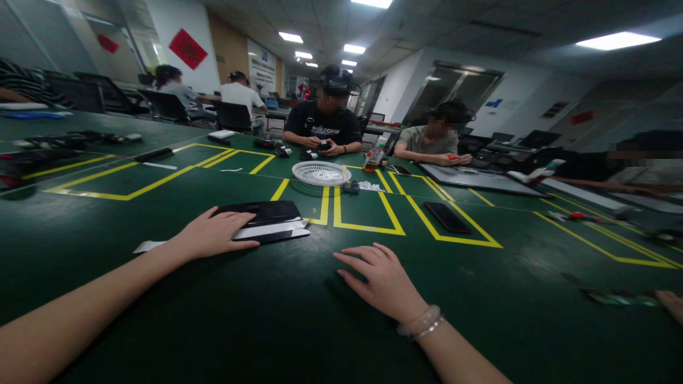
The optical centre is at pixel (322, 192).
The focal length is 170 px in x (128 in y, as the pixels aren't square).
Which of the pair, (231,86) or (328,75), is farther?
(231,86)

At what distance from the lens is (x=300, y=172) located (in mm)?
642

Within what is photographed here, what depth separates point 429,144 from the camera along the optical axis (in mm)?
1314

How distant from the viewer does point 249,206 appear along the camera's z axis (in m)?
0.434

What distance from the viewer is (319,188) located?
0.615m

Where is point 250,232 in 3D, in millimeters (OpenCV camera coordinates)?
(-156, 115, 369)

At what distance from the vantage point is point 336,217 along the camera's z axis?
477mm

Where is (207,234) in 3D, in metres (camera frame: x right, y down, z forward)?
(-0.191, 0.093, 0.283)

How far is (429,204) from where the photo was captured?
61.2 centimetres

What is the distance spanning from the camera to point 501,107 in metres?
4.364

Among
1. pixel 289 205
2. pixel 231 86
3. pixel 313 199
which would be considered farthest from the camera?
pixel 231 86

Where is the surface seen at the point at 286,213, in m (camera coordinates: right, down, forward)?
(-0.096, 0.075, 0.449)

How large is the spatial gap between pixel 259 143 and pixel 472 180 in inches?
45.32

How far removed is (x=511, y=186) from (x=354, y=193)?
0.971 metres

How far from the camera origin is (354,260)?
0.277 meters

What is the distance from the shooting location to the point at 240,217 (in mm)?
369

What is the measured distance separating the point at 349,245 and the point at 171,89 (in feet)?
9.977

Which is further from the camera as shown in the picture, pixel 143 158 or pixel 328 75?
pixel 328 75

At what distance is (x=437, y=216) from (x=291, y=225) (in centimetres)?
46.5

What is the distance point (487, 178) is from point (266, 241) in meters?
1.222

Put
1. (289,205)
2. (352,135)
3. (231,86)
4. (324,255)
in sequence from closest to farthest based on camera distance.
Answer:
(324,255) → (289,205) → (352,135) → (231,86)

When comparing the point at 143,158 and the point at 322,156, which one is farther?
the point at 322,156

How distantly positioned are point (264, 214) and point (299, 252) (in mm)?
155
